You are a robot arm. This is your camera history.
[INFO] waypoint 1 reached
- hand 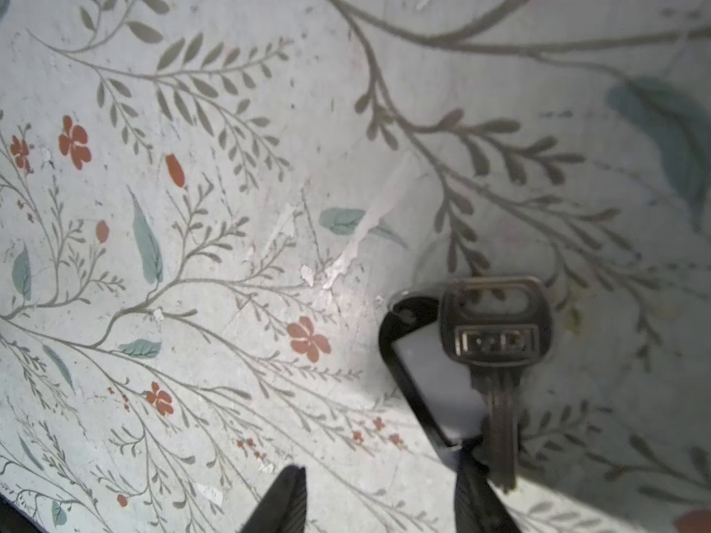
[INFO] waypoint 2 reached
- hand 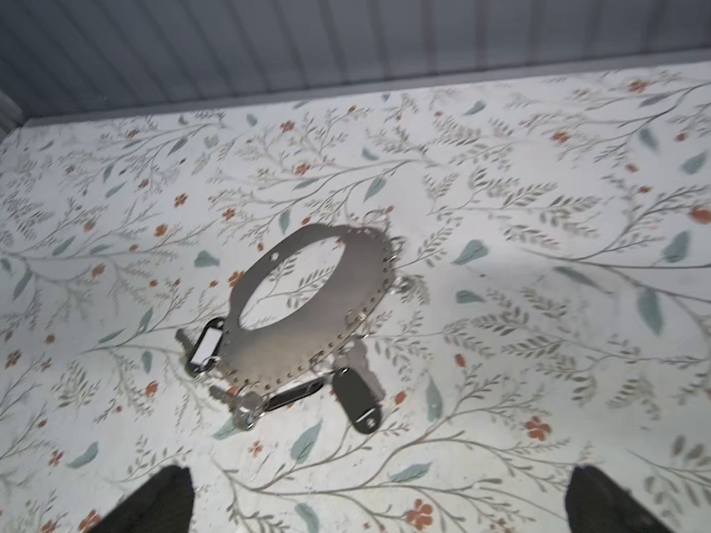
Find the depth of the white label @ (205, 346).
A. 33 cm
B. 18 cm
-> A. 33 cm
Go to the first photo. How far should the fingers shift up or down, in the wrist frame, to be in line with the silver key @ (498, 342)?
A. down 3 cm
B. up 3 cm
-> B. up 3 cm
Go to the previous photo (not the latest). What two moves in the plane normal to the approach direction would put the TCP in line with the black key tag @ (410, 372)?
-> Right 1 cm and up 2 cm
